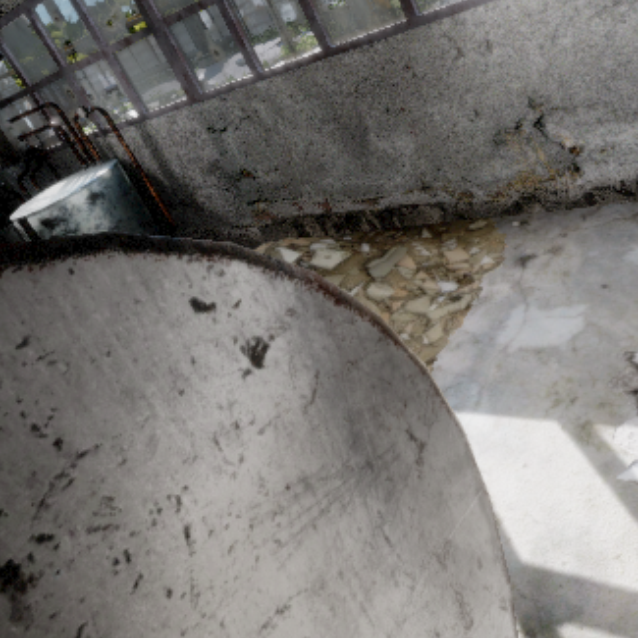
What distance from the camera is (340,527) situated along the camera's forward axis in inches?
81.7

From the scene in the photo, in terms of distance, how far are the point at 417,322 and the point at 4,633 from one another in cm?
572

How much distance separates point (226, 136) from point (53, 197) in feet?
10.8

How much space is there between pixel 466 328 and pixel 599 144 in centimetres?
250

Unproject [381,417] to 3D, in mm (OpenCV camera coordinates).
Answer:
(220, 310, 2235)

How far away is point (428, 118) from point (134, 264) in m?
6.50

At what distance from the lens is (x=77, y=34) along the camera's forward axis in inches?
2517

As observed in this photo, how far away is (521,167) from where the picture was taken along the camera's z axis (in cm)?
712

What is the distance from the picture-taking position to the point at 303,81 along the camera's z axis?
791cm

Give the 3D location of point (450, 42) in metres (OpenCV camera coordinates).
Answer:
(1.47, -3.09, 6.48)

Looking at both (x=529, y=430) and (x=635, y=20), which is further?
(x=635, y=20)

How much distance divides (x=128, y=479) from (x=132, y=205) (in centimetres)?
1007

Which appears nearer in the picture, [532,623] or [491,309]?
[532,623]

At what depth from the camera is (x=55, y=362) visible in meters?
1.38

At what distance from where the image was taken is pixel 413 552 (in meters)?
2.37

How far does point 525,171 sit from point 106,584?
674 centimetres

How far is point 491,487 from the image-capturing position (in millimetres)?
4828

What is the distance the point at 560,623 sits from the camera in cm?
393

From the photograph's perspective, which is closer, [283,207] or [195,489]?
[195,489]

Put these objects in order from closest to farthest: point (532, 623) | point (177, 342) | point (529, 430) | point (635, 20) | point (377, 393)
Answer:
point (177, 342) < point (377, 393) < point (532, 623) < point (529, 430) < point (635, 20)

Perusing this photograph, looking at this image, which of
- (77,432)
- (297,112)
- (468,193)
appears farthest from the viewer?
(297,112)

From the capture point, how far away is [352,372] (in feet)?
6.94

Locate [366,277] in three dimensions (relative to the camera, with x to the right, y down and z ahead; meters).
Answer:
(0.57, -0.54, 7.46)
